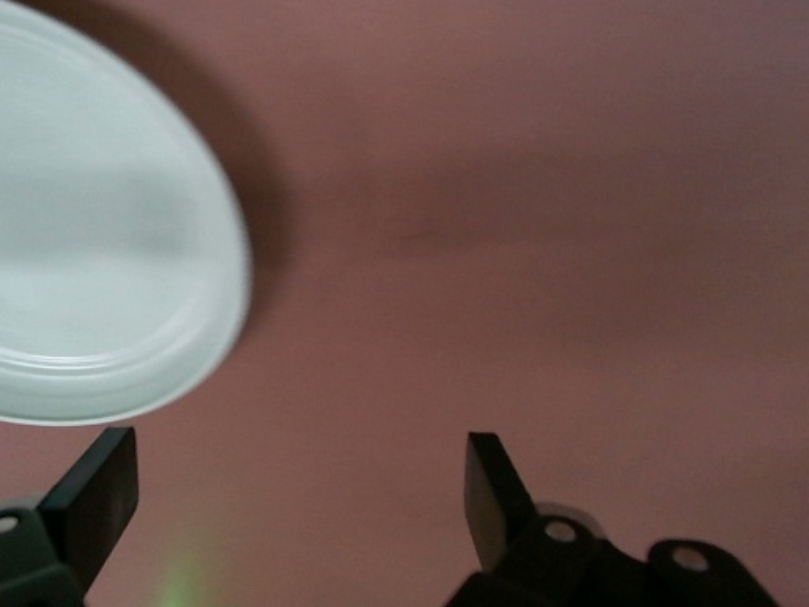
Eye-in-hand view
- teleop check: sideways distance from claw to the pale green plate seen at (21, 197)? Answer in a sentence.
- The left/right displacement of the pale green plate seen at (21, 197) relative to the tool tip is 118 mm to the left.
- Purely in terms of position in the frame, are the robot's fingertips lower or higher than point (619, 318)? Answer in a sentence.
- The robot's fingertips are lower in the frame.
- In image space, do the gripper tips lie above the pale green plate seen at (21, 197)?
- No.
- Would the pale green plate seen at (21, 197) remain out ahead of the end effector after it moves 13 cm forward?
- no
